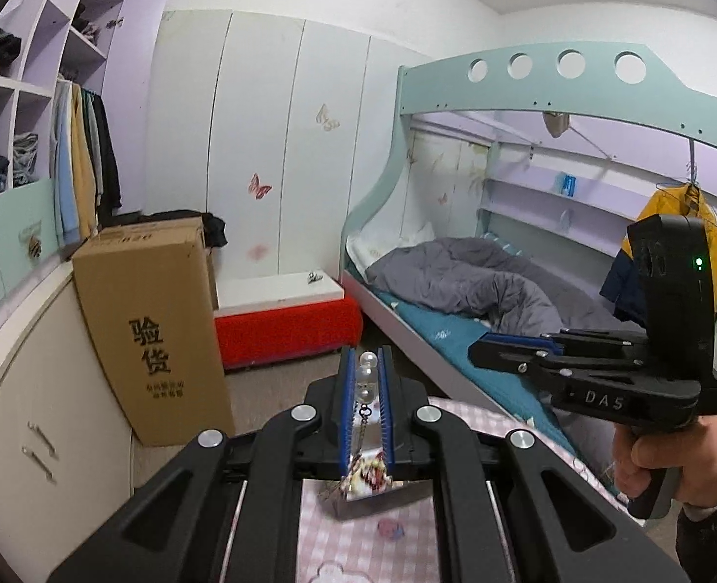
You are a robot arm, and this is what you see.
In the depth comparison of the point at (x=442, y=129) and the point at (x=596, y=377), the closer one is the point at (x=596, y=377).
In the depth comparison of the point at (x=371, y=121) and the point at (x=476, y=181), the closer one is the point at (x=371, y=121).
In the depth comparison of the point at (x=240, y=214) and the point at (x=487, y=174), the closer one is the point at (x=240, y=214).
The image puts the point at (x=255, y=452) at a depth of 0.2 ft.
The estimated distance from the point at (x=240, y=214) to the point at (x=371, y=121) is 2.9 ft.
